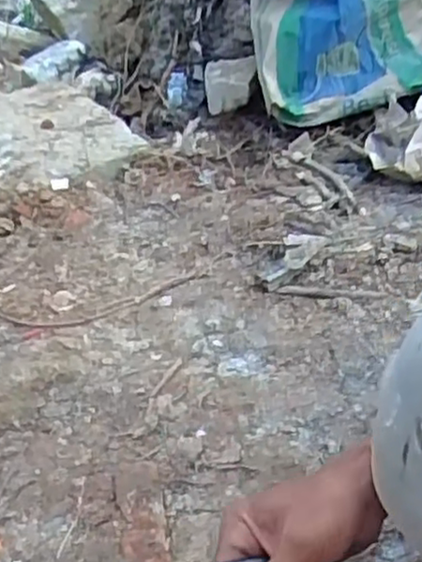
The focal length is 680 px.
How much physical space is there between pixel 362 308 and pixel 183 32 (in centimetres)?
96.7

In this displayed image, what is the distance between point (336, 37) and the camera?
1196mm

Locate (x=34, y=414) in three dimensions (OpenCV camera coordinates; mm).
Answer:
(-190, 146, 739)

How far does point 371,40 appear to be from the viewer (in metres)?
1.21

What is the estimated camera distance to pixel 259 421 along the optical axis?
28.00 inches

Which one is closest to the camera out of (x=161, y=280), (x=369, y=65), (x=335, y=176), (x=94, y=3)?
(x=161, y=280)

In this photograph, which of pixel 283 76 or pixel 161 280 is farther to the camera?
pixel 283 76

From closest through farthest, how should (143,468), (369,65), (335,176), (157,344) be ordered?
(143,468), (157,344), (335,176), (369,65)

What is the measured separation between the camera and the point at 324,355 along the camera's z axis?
0.79m

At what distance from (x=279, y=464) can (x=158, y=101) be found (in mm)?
984

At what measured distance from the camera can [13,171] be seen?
120.1 cm

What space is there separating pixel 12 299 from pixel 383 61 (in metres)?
0.76

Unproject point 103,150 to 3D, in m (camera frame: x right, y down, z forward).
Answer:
(-0.183, -0.219, 1.239)

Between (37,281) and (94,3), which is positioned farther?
(94,3)

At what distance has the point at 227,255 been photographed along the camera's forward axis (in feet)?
3.15

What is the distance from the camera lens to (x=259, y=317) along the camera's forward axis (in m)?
0.85

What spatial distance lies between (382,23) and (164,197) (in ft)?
1.58

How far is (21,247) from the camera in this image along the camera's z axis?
1035 mm

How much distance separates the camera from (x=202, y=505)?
62.9cm

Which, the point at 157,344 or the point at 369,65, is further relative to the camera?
the point at 369,65

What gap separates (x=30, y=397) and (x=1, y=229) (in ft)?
1.31

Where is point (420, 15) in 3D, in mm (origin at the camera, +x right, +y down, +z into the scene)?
(363, -449, 1218)

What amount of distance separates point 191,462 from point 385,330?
0.29m
